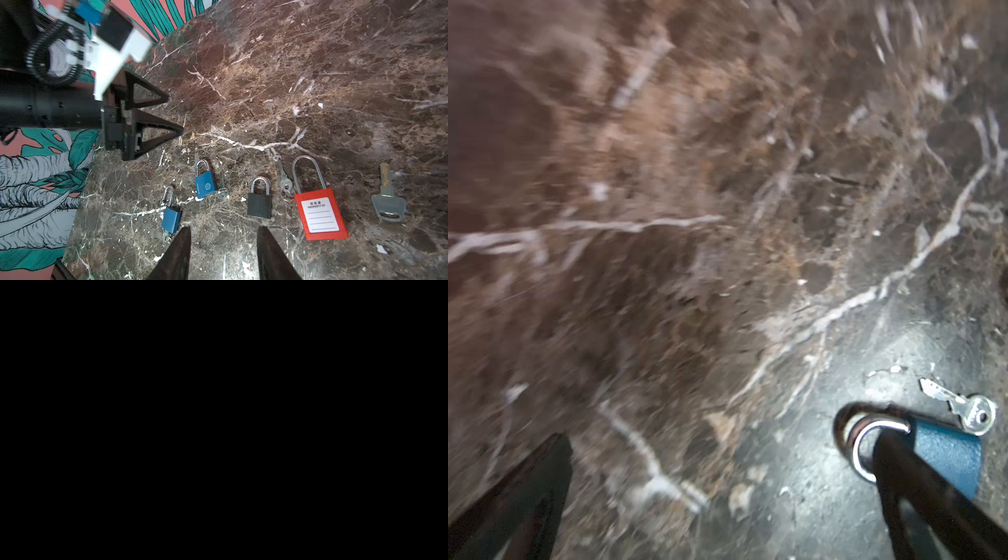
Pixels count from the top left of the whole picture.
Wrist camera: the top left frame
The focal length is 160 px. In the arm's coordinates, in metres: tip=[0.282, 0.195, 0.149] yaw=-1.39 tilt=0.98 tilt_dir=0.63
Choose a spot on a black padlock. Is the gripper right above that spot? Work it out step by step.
Black padlock: pixel (259, 204)
Going straight down, the gripper lands at: (279, 222)
Gap right in the image ~ -0.021 m
Gap up in the image ~ 0.019 m
Image right, in the arm's axes = (cos(yaw), sin(yaw)) = (cos(-1.39), sin(-1.39)) = (0.180, -0.984)
Image up, in the arm's axes = (-sin(yaw), cos(yaw)) = (0.984, 0.180)
Move = gap right * image right + gap up * image up = -0.021 * (0.180, -0.984) + 0.019 * (0.984, 0.180) = (0.015, 0.024) m
Target = tip + move = (0.282, 0.195) + (0.015, 0.024) = (0.297, 0.219) m
Distance to move = sqrt(0.015**2 + 0.024**2) = 0.028 m
Lined up (within 0.02 m)? 0.028 >= 0.02, so no
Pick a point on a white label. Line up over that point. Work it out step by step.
White label: pixel (320, 213)
Going straight down, the gripper lands at: (279, 222)
Gap right in the image ~ 0.049 m
Gap up in the image ~ 0.009 m
Image right, in the arm's axes = (cos(yaw), sin(yaw)) = (cos(-1.39), sin(-1.39)) = (0.180, -0.984)
Image up, in the arm's axes = (-sin(yaw), cos(yaw)) = (0.984, 0.180)
Move = gap right * image right + gap up * image up = 0.049 * (0.180, -0.984) + 0.009 * (0.984, 0.180) = (0.018, -0.047) m
Target = tip + move = (0.282, 0.195) + (0.018, -0.047) = (0.300, 0.148) m
Distance to move = sqrt(0.018**2 + (-0.047)**2) = 0.050 m
Lined up before moving (within 0.02 m)? 0.050 >= 0.02, so no
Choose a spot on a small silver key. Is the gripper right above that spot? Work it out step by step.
Small silver key: pixel (222, 191)
Going straight down, the gripper lands at: (279, 222)
Gap right in the image ~ -0.085 m
Gap up in the image ~ 0.041 m
Image right, in the arm's axes = (cos(yaw), sin(yaw)) = (cos(-1.39), sin(-1.39)) = (0.180, -0.984)
Image up, in the arm's axes = (-sin(yaw), cos(yaw)) = (0.984, 0.180)
Move = gap right * image right + gap up * image up = -0.085 * (0.180, -0.984) + 0.041 * (0.984, 0.180) = (0.025, 0.091) m
Target = tip + move = (0.282, 0.195) + (0.025, 0.091) = (0.307, 0.286) m
Distance to move = sqrt(0.025**2 + 0.091**2) = 0.094 m
Lined up (within 0.02 m)? 0.094 >= 0.02, so no
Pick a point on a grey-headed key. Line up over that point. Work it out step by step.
Grey-headed key: pixel (387, 204)
Going straight down, the gripper lands at: (279, 222)
Gap right in the image ~ 0.108 m
Gap up in the image ~ 0.017 m
Image right, in the arm's axes = (cos(yaw), sin(yaw)) = (cos(-1.39), sin(-1.39)) = (0.180, -0.984)
Image up, in the arm's axes = (-sin(yaw), cos(yaw)) = (0.984, 0.180)
Move = gap right * image right + gap up * image up = 0.108 * (0.180, -0.984) + 0.017 * (0.984, 0.180) = (0.036, -0.103) m
Target = tip + move = (0.282, 0.195) + (0.036, -0.103) = (0.318, 0.092) m
Distance to move = sqrt(0.036**2 + (-0.103)**2) = 0.109 m
Lined up before moving (within 0.02 m)? 0.109 >= 0.02, so no
